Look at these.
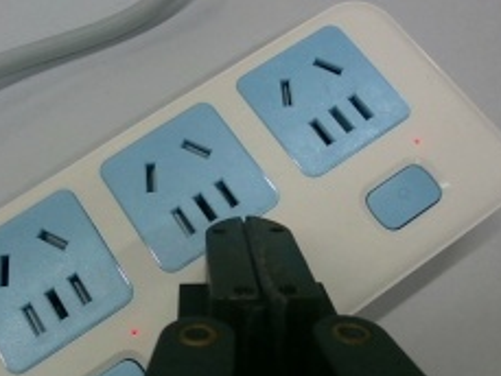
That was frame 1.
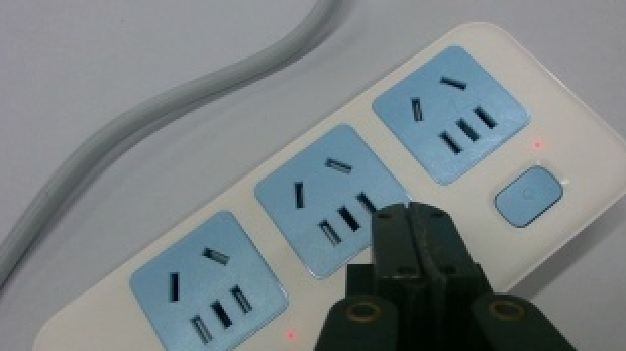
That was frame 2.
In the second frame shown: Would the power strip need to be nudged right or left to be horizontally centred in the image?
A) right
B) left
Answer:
B) left
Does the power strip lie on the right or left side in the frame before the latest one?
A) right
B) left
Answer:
A) right
